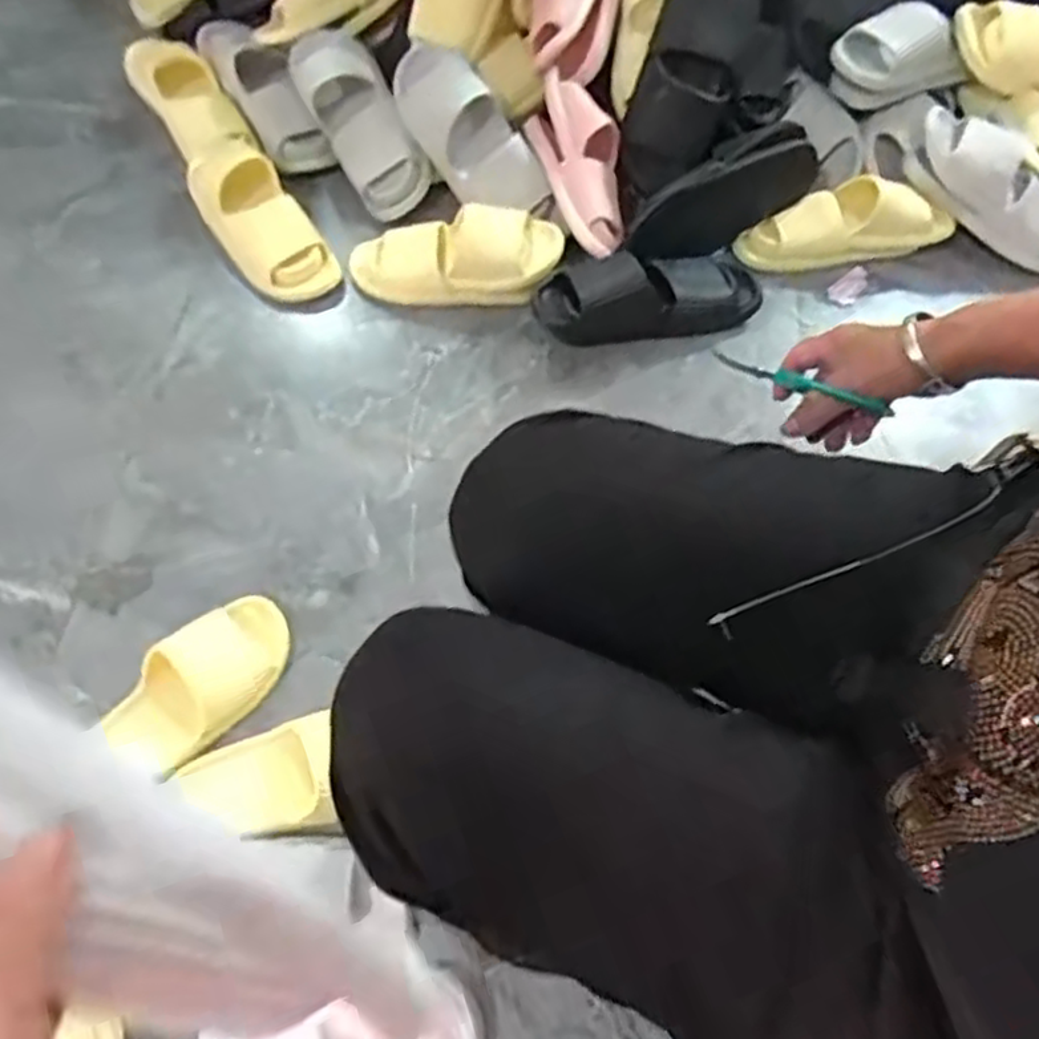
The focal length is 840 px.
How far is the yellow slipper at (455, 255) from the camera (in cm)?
110.5
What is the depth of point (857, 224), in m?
1.120
